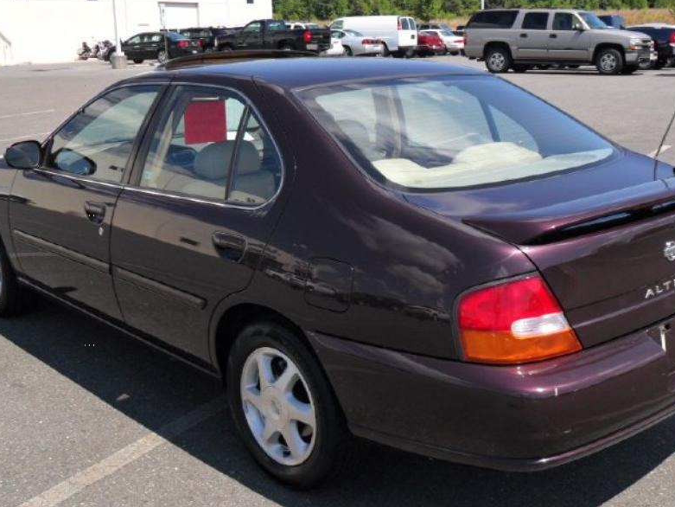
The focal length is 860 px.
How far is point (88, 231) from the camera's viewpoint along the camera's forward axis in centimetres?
413

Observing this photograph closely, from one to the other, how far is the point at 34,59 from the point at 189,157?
189ft

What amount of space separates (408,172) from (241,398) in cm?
109

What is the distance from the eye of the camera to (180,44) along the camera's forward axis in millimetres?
40547

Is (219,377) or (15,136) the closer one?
(219,377)

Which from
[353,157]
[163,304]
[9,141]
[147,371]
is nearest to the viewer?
[353,157]

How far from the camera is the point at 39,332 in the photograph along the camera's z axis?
5.09 m

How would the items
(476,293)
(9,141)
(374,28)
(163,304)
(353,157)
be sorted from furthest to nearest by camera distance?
1. (374,28)
2. (9,141)
3. (163,304)
4. (353,157)
5. (476,293)

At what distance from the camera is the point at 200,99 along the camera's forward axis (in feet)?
12.5

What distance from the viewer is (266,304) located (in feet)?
10.2

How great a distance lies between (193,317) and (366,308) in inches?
39.6

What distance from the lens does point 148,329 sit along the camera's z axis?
3875 mm

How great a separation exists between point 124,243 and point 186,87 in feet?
2.46

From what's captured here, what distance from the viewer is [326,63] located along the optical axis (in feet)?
12.9

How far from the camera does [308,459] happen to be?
3.14 metres

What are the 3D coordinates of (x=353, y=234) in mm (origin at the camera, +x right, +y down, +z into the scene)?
(52, -62, 2868)

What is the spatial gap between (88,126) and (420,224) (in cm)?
241

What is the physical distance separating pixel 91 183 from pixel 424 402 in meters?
2.24

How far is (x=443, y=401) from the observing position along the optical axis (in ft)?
8.69

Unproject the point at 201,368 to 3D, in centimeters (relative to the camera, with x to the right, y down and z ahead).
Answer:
(-57, 48, 362)

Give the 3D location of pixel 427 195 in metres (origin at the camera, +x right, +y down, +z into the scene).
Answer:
(0.31, -0.20, 2.95)

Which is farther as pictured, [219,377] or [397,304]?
[219,377]

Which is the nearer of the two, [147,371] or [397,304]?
[397,304]
